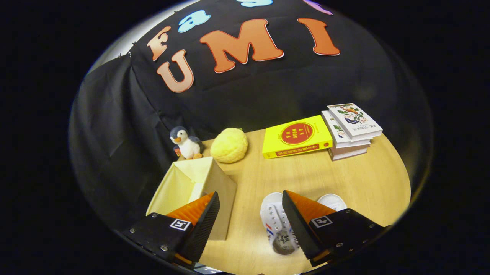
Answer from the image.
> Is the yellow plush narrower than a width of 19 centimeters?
Yes.
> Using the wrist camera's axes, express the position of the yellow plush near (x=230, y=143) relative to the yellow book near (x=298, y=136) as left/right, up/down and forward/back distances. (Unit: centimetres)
25.3 centimeters to the left; 2.9 centimeters down; 4.3 centimeters forward.
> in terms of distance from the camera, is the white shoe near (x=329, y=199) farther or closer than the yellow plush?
Closer.
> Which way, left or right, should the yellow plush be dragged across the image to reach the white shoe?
Right.
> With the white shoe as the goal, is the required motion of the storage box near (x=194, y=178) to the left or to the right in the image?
Right.
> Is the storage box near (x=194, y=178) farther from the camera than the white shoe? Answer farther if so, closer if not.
Farther.
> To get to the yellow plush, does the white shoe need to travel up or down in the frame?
Up.
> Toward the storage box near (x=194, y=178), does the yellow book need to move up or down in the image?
Down.
